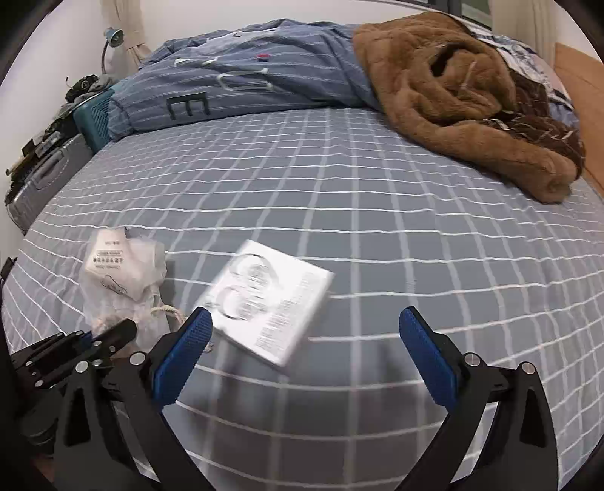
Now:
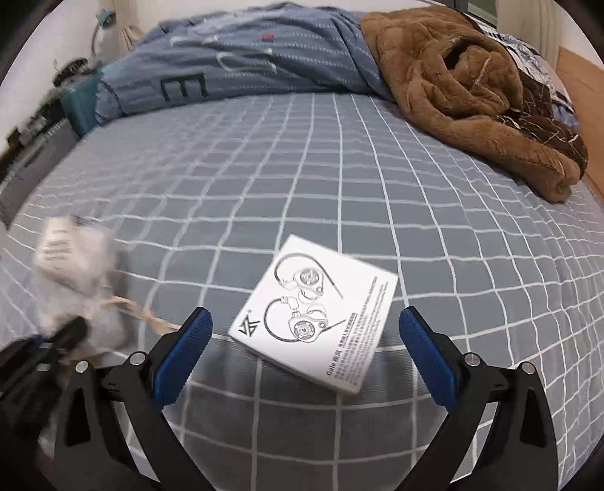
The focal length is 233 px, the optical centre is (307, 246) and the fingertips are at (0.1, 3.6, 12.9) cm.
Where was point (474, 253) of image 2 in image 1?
[440, 256]
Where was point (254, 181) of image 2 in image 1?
[241, 194]
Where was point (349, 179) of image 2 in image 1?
[326, 190]
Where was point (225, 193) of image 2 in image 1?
[216, 206]
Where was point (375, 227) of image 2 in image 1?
[342, 233]
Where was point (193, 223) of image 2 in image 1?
[187, 231]
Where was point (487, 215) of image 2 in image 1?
[462, 219]
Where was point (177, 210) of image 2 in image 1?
[175, 221]
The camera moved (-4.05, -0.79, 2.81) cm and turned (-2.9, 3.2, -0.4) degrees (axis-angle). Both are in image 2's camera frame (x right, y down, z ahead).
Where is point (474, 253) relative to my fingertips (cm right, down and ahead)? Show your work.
Same point in image 1: (440, 256)
Lens distortion: too large to triangulate
Depth ≈ 18.6 cm
Right of the camera ≈ 16.3 cm
Down from the camera ≈ 0.7 cm
From the fingertips = (right, down, depth) - fingertips = (16.3, 0.7, 18.6) - (0.1, 3.6, 12.9) = (16.2, -2.9, 5.7) cm
Between the fingers? no
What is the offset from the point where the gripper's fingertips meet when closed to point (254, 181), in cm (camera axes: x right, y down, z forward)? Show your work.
Same point in image 1: (241, 194)
Lens distortion: small
With the camera's turn undone = (241, 194) rotated by (2.9, -3.2, 0.4) degrees = (226, 180)
Disparity in x = 226 - 254 = -28 px
Pixels from centre = 226 - 307 = -81 px
Depth = (focal length · move right - pixels from centre · move ahead) / disparity = (233 · (-4.05) - (-81) · 2.81) / (-28) = (-943.65 - (-227.61)) / (-28) = -716.04 / (-28) = 25.6 cm
Right of the camera ≈ -6.2 cm
Down from the camera ≈ -7.5 cm
From the fingertips = (right, down, depth) - fingertips = (-6.2, -7.5, 25.6) - (0.1, 3.6, 12.9) = (-6.3, -11.1, 12.7) cm
Between the fingers? no
